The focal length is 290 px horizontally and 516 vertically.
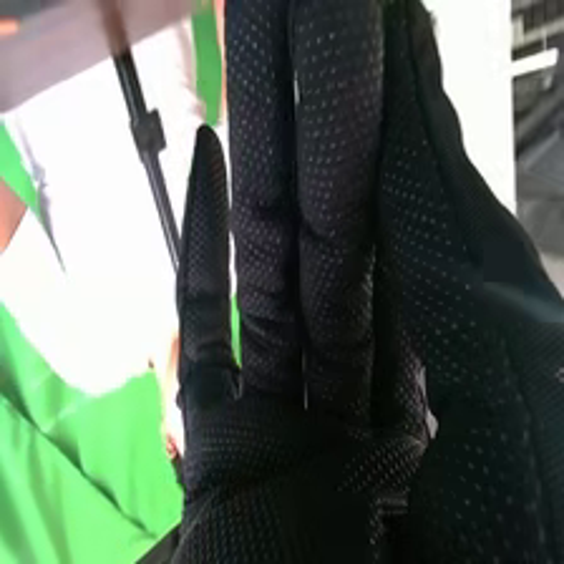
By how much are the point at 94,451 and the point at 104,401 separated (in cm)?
12.4

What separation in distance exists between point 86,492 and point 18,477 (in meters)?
0.22

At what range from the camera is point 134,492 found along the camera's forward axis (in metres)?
1.21

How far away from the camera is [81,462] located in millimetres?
1127

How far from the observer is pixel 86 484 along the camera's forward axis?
45.69 inches

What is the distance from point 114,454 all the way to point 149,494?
0.589 ft

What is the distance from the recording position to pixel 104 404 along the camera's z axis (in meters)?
1.14

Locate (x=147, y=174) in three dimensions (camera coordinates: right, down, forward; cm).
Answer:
(-19.0, -8.2, 39.2)

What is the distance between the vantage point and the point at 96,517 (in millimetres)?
1180

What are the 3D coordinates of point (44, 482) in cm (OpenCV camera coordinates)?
(-94.0, 44.4, 110.1)

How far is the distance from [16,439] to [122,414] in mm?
352

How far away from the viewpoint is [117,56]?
35.5 cm

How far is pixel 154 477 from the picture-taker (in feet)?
4.05

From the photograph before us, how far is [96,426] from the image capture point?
44.62 inches

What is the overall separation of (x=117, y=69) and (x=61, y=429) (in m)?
1.08

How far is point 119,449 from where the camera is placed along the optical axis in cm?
117.0

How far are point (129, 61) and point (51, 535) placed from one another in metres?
1.27

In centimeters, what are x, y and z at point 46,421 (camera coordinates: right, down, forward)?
(-91.1, 30.5, 107.7)
